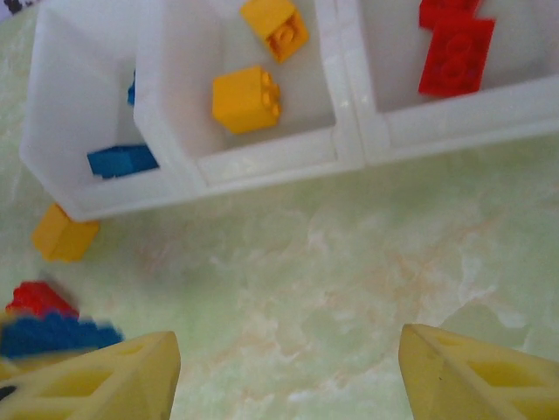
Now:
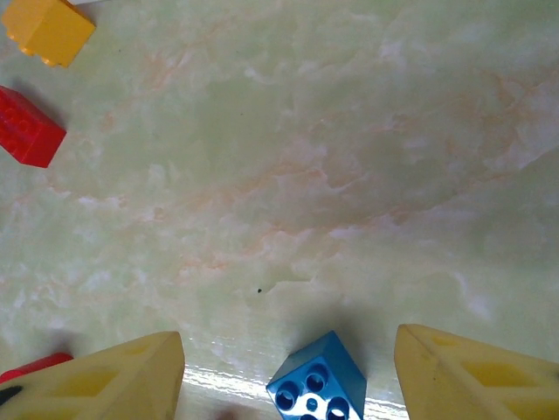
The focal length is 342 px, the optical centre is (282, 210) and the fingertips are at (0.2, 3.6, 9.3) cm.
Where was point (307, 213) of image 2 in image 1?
[269, 380]
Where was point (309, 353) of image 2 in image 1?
out of view
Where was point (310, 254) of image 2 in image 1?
[274, 416]
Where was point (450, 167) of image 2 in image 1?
[375, 334]
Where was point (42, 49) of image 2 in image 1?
[61, 253]
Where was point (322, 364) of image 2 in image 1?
out of view
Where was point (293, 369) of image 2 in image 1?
out of view
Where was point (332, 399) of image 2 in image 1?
out of view
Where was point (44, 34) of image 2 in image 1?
[62, 244]
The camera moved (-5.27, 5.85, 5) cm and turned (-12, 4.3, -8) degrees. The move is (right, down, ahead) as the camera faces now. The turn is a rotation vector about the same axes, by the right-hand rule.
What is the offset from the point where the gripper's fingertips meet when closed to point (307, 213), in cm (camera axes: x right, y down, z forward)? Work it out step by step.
Same point in image 1: (269, 380)
Lens distortion: small
Corrected for the turn = (269, 380) rotated by (12, -4.3, 8) degrees = (228, 294)
Disparity in y = 294 - 213 = 81 px
Pixels from centre = 294 - 210 = 84 px
Depth = (focal length × move down - pixels from centre × move ahead) / disparity = (342 × 5.85 - 84 × 5) / 81 = (2000.7 - 420) / 81 = 1580.7 / 81 = 19.5 cm
Right of the camera = (x - centre x) × depth / focal length = (307 - 282) × 19.5 / 342 = 1.4 cm
Down from the camera = (y - centre y) × depth / focal length = (213 - 210) × 19.5 / 342 = 0.2 cm
From the fingertips = (right, down, depth) - fingertips = (1.4, 0.2, 19.5) - (0.2, 3.6, 9.3) = (1.2, -3.4, 10.2) cm
Would the fingertips close on that exact spot? no
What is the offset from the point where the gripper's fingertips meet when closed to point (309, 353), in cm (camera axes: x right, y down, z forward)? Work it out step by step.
Same point in image 1: out of view, so can't triangulate
Estimated depth ≈ 16.5 cm
Right of the camera = (x - centre x) × depth / focal length = (309 - 282) × 16.5 / 342 = 1.3 cm
Down from the camera = (y - centre y) × depth / focal length = (353 - 210) × 16.5 / 342 = 6.9 cm
From the fingertips = (right, down, depth) - fingertips = (1.3, 6.9, 16.5) - (0.2, 3.6, 9.3) = (1.1, 3.3, 7.2) cm
Would the fingertips close on that exact spot? no
